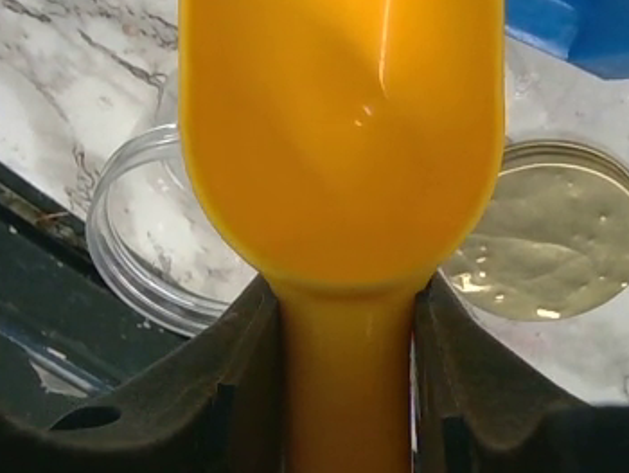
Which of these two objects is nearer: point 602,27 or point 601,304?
point 602,27

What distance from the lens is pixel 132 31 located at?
0.250m

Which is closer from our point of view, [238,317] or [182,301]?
[238,317]

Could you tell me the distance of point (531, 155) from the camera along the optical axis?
252 millimetres

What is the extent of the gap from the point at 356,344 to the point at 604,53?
0.091 metres

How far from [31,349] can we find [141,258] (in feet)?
0.309

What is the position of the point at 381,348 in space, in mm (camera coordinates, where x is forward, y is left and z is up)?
(118, -11, -18)

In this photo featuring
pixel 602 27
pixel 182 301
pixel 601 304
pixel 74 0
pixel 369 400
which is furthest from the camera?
pixel 182 301

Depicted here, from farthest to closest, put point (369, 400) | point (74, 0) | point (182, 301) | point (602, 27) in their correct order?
point (182, 301) → point (74, 0) → point (602, 27) → point (369, 400)

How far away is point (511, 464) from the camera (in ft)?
0.146

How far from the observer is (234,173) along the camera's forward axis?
0.121 meters

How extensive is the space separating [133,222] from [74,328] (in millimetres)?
84

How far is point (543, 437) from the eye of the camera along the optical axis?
3.8 cm

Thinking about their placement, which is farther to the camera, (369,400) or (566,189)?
(566,189)

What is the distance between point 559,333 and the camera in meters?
0.318

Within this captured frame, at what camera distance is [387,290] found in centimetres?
11.8

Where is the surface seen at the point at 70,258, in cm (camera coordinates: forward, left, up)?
(33.7, 11.1, -0.9)

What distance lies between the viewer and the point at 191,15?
12.2cm

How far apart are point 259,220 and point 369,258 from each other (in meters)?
0.019

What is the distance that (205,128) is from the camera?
0.402 ft

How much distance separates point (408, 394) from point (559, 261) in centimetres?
17.5

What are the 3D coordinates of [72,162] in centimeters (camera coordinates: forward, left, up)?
(29.4, 9.7, 3.0)

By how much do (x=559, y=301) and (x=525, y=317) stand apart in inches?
0.66
